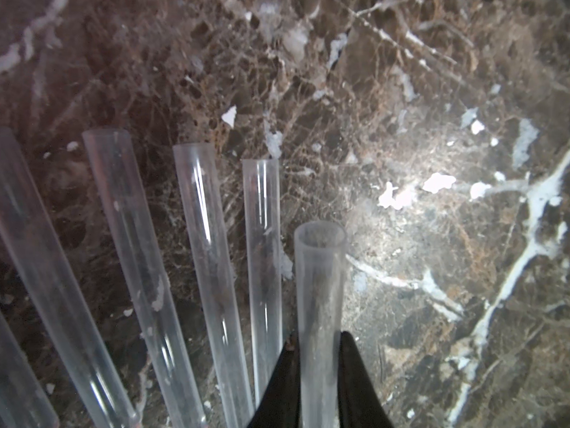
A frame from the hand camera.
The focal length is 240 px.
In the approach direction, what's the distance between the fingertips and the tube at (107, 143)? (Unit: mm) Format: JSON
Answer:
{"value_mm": 44}
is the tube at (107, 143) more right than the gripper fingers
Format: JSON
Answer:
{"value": false}
